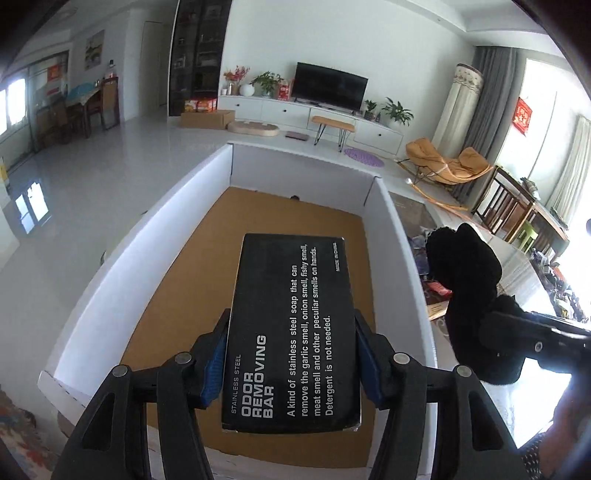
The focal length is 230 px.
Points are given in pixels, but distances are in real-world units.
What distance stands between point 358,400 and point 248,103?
305.5cm

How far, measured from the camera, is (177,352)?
221 millimetres

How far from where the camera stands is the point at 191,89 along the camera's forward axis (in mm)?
2264

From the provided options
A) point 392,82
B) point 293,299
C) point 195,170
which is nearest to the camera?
point 293,299

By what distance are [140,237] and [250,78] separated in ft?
10.12

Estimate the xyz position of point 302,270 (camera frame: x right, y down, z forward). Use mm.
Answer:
(7, 8, 122)

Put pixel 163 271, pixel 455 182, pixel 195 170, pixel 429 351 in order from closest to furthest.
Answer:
pixel 429 351, pixel 163 271, pixel 195 170, pixel 455 182

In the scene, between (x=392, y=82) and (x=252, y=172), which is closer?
(x=252, y=172)

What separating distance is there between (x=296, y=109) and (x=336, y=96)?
551 mm

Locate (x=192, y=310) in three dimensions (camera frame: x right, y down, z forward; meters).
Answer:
(-0.121, 0.068, 0.262)

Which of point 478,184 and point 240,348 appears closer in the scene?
point 240,348

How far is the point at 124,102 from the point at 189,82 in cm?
141.6

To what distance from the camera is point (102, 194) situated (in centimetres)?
134.5

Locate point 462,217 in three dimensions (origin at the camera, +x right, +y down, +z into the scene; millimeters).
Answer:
(560, -127, 574)

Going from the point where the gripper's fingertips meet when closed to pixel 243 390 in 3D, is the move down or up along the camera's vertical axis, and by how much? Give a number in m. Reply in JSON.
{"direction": "down", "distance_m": 0.023}

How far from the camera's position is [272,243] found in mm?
133

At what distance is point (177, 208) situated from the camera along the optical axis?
0.28m

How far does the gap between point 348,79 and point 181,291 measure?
2999mm

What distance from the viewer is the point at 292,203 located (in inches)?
18.05

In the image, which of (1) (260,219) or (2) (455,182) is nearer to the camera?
(1) (260,219)

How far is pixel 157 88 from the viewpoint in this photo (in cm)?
280.2

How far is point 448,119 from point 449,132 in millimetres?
178

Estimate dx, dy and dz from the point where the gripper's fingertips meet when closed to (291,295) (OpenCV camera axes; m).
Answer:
(0.001, -0.015, -0.018)

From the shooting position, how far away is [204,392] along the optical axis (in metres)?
0.07

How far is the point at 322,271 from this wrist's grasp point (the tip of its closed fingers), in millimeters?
33

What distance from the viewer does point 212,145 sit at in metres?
2.05

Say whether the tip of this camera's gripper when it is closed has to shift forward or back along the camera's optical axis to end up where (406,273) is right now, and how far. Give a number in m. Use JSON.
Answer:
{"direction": "forward", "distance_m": 0.107}
